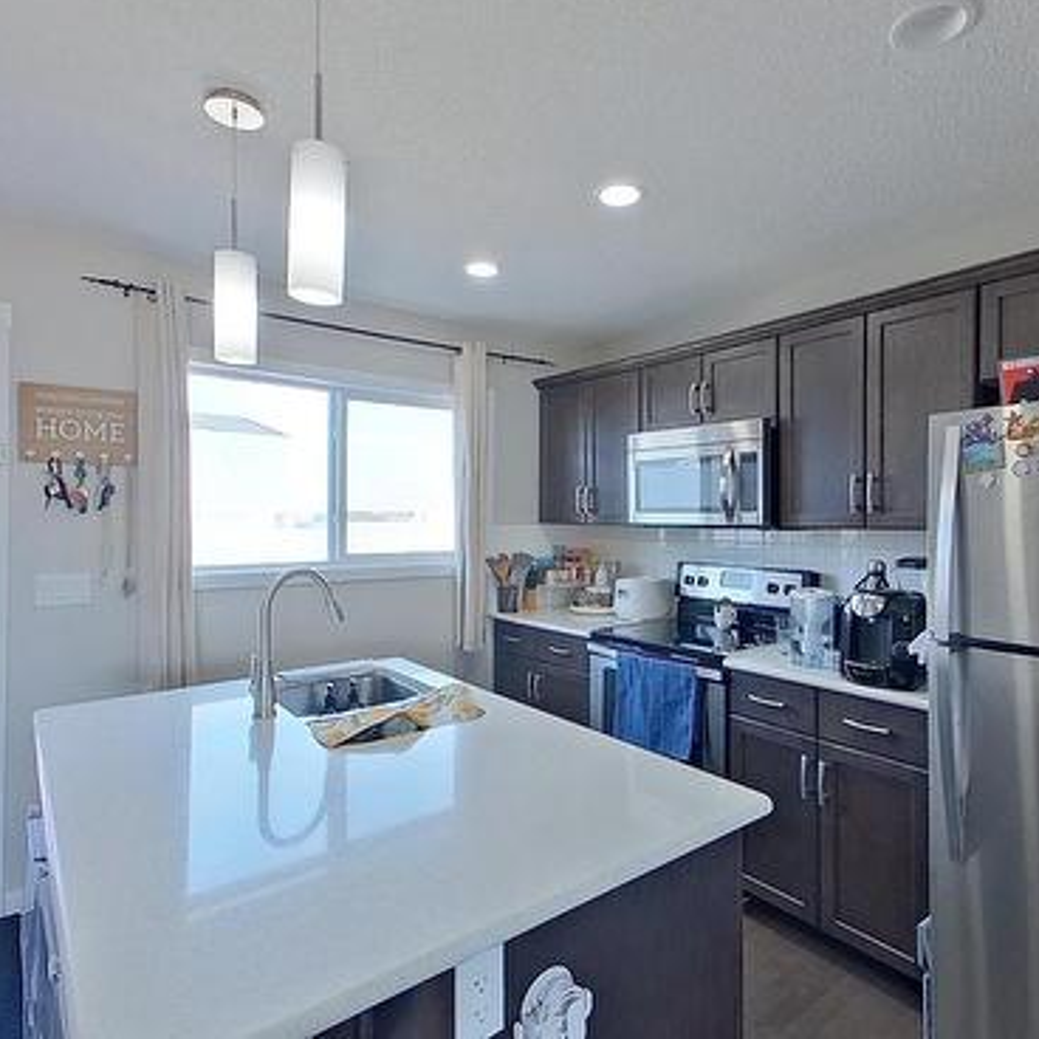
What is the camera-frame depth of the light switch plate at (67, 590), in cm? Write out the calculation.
Edges: (34, 591), (92, 589)
Actual size across the line of sight ~ 21.7 cm
Size in the image = sqrt((92 - 34)**2 + (591 - 589)**2) = 58 px
Focal length ~ 720 px
Depth = focal length * actual size / size in the image = 720 * 21.7 / 58 = 269.4 cm
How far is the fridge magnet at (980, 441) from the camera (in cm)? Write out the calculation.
Edges: (983, 412), (983, 472)
Actual size across the line of sight ~ 14.9 cm
Size in the image = 472 - 412 = 60 px
Depth = focal length * actual size / size in the image = 720 * 14.9 / 60 = 178.8 cm
